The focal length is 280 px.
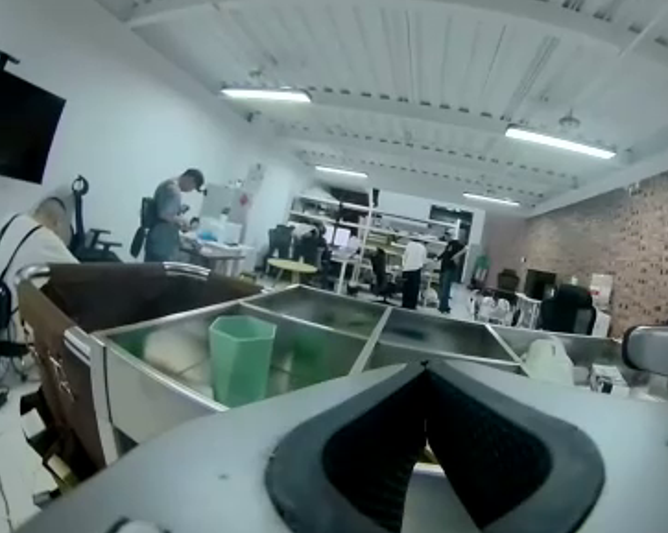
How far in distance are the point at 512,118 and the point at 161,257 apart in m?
3.833

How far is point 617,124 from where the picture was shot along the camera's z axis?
63.29 inches

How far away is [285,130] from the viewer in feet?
14.507

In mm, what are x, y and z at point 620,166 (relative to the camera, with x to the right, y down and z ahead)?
(3534, -1129, 2138)

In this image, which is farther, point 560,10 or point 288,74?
point 288,74

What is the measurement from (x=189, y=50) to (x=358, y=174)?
118.06 inches

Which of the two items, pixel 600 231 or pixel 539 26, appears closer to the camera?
pixel 539 26

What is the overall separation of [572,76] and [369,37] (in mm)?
1807

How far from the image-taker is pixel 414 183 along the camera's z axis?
13.816ft

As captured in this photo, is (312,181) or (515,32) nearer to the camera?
(515,32)

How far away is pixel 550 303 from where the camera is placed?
1895mm

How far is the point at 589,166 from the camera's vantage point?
8.544ft

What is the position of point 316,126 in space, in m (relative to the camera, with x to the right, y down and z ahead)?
(-0.367, -2.224, 4.202)

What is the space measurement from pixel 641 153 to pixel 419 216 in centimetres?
330.5

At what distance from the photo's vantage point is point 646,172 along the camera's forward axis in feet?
5.598

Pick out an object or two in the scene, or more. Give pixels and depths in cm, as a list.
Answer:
- green cup (244, 356): 28.4 cm

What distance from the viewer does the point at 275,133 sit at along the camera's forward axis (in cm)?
454.4

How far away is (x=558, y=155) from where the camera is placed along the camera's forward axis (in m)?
2.673
